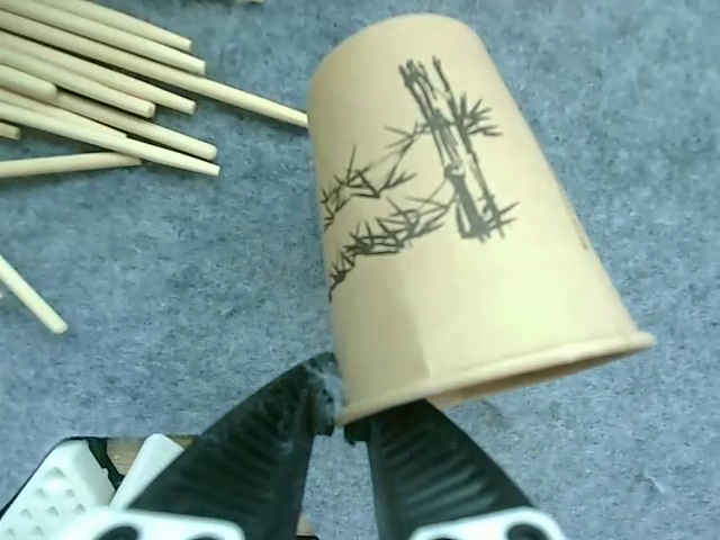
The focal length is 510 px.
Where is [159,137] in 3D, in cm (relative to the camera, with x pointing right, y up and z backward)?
(-7.7, 4.7, -18.2)

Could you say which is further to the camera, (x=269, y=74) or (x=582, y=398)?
(x=582, y=398)

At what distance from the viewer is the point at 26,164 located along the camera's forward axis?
17.6 cm

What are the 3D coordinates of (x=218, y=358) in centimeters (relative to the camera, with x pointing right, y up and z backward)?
(-6.3, -3.6, -20.8)

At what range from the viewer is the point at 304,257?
0.666 feet

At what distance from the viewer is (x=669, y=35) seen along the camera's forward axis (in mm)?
202

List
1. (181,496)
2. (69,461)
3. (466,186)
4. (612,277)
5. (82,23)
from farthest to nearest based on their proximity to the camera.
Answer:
1. (612,277)
2. (69,461)
3. (82,23)
4. (466,186)
5. (181,496)

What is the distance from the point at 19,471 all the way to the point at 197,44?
18.4 centimetres

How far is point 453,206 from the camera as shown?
101 millimetres

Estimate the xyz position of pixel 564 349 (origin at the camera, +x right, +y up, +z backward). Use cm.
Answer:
(3.3, -1.4, -8.8)

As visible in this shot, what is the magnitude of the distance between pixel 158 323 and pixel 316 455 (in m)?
0.088

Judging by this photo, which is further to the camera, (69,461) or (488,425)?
(488,425)

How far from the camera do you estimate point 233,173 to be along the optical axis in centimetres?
19.2

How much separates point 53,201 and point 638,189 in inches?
9.08

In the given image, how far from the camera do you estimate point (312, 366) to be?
4.74 inches

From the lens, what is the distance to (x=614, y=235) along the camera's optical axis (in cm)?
21.9

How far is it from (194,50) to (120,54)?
24 mm

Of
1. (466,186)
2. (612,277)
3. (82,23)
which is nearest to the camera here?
(466,186)

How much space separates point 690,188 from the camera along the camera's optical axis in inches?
8.58

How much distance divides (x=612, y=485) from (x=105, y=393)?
0.236 meters

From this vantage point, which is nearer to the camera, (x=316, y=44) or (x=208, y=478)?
(x=208, y=478)

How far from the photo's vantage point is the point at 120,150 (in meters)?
0.180

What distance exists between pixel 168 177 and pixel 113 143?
21mm
